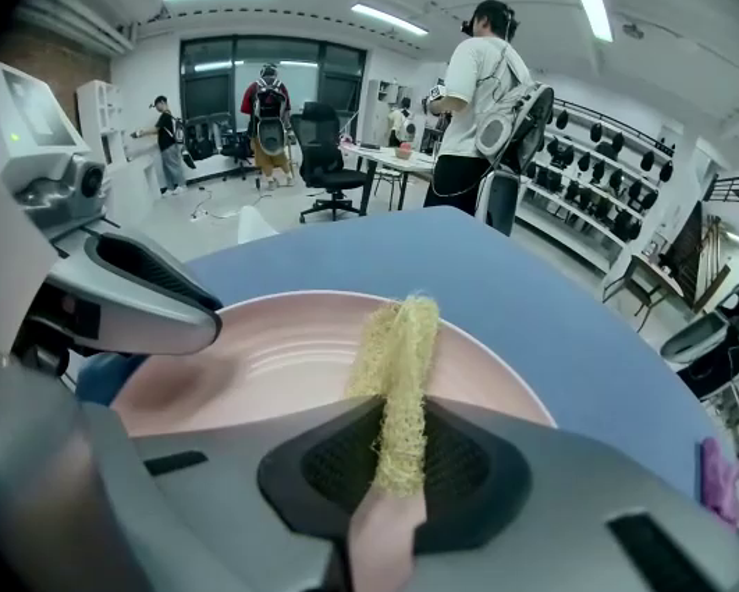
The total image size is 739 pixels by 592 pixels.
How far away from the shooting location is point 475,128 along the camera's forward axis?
669 mm

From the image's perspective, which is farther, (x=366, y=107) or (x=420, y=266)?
(x=366, y=107)

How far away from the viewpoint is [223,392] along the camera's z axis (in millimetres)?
114

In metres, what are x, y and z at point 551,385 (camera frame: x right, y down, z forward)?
(0.152, 0.078, 0.130)

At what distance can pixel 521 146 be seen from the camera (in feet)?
2.259

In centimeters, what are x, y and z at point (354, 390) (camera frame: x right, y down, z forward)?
(-1.0, 5.8, 12.3)

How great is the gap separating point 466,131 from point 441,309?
37.28 inches

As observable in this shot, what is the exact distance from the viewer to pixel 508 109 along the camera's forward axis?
533mm

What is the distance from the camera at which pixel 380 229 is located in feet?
0.950

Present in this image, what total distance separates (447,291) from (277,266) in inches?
6.98

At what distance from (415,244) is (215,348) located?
0.239 m

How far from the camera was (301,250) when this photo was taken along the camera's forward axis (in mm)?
236

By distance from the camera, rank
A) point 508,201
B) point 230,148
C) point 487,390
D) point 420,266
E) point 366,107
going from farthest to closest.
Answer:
point 366,107, point 230,148, point 508,201, point 420,266, point 487,390

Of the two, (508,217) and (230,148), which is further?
(230,148)

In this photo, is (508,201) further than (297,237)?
Yes

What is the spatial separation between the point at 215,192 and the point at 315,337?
367.9 cm

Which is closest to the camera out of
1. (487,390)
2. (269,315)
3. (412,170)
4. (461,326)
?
(487,390)

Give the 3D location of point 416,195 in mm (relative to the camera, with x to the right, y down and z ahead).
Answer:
(658, -1459, 2799)

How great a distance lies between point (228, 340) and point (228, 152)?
4441mm

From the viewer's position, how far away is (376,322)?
0.140m

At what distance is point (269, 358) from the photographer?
132mm

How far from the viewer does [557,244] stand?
7.502 ft

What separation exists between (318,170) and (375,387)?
84.14 inches
